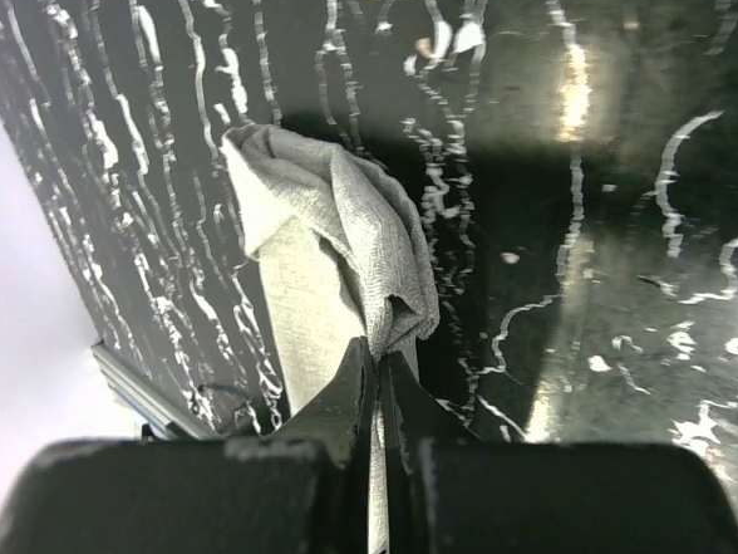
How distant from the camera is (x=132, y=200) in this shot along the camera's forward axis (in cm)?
37.9

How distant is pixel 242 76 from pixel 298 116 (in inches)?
1.48

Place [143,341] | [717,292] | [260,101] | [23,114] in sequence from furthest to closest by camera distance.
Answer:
[143,341]
[23,114]
[260,101]
[717,292]

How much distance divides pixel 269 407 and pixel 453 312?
226 millimetres

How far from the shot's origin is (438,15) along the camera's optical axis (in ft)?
0.510

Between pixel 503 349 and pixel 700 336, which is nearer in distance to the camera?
pixel 700 336

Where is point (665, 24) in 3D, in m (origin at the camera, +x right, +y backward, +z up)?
(0.072, -0.118, 0.061)

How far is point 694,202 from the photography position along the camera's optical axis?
12.9 centimetres

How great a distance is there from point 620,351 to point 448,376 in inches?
3.27

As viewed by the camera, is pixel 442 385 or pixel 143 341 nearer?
pixel 442 385

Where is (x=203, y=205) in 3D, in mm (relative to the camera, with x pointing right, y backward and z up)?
(-102, -309, 44)

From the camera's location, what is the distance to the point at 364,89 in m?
0.187

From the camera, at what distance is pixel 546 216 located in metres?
0.160

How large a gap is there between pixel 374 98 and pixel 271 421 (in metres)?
0.285

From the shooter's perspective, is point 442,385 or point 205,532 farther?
point 442,385

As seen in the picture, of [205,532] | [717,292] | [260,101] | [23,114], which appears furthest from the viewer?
[23,114]

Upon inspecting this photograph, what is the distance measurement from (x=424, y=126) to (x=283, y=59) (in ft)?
0.245

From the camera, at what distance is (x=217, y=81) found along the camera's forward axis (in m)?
0.245

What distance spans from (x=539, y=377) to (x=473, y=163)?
0.286ft

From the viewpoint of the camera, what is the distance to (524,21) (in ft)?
0.457

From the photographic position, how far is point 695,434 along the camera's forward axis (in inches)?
6.17

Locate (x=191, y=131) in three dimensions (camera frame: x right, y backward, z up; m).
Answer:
(-0.100, -0.281, 0.082)

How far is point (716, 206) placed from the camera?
0.126m
